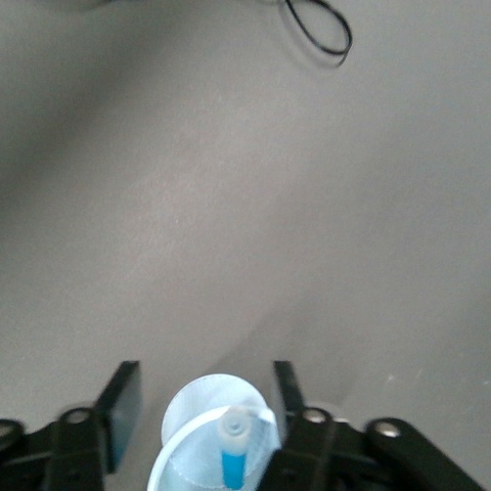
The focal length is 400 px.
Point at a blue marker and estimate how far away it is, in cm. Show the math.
Position in the image: (235, 421)
Opposite edges: (221, 446), (246, 449)
Apparent span = √((246 - 221)² + (449 - 446)²) = 25 px
True span ≈ 1.3 cm
Distance = focal length · true span / apparent span = 400 · 1.3 / 25 = 20.8 cm
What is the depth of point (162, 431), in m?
0.287
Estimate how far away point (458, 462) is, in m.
0.320
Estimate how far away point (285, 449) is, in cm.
9.4
